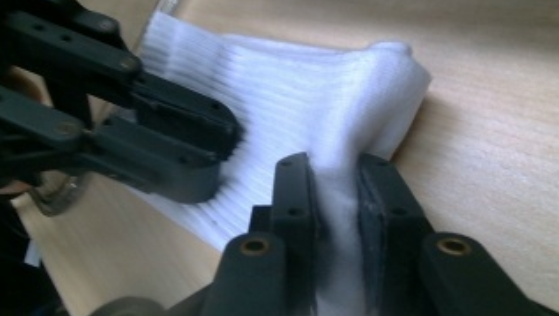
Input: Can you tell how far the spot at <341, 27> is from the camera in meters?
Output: The spot at <341, 27> sits about 0.145 m away.
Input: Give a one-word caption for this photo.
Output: Gripping
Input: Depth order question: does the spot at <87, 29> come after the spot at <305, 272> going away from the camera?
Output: yes
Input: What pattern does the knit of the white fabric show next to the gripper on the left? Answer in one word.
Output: Ribbed
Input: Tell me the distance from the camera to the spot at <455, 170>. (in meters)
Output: Around 0.103 m.
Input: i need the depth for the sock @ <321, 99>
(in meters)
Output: It's roughly 0.104 m from the lens.
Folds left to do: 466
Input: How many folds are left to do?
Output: There are 466 folds left to do.
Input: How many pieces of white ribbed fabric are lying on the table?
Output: Just one
